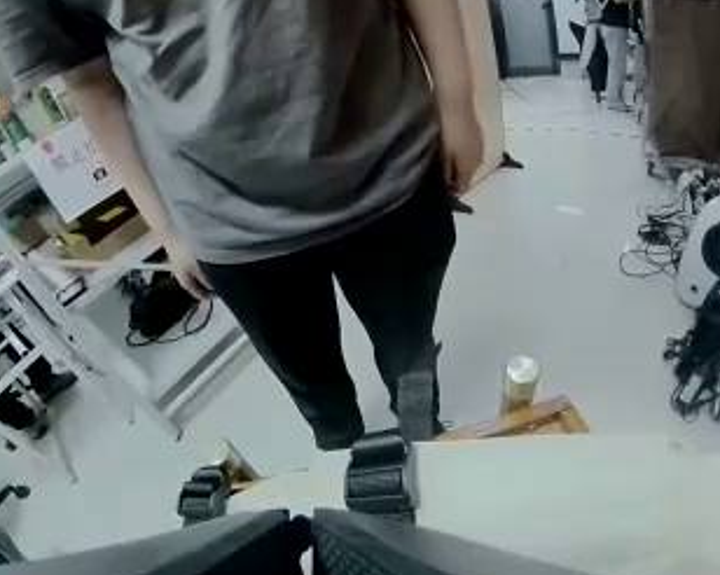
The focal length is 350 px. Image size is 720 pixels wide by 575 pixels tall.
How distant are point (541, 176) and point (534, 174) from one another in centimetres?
5.4

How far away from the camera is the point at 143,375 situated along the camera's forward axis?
118.8 cm

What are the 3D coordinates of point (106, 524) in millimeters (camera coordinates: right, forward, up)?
(-856, 845, -799)

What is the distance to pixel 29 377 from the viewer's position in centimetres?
141.3

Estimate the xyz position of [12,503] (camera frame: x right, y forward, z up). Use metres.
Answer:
(-1.518, 0.920, -0.916)

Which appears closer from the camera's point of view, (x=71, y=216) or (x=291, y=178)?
(x=291, y=178)

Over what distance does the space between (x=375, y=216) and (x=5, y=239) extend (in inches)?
36.19

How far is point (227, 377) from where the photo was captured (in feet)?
4.386

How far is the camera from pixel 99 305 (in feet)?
5.720

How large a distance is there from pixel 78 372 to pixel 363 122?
1338mm

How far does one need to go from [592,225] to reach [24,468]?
303.1cm

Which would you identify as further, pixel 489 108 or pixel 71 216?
pixel 489 108

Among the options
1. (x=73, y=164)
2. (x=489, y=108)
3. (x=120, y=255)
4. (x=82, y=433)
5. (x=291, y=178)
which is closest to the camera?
(x=291, y=178)

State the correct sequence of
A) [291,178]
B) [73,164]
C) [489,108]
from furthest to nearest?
[489,108]
[73,164]
[291,178]

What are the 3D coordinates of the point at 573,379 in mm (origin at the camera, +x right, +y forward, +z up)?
(678, 1020, -268)

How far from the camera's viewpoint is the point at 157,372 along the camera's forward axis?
118.8 cm

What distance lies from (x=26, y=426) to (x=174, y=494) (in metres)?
1.192

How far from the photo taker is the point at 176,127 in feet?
1.076

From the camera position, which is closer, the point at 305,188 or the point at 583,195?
the point at 305,188

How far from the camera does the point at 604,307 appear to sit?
1228 millimetres

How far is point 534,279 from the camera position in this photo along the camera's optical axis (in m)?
1.438

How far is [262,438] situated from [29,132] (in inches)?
46.49

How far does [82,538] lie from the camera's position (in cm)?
80.2
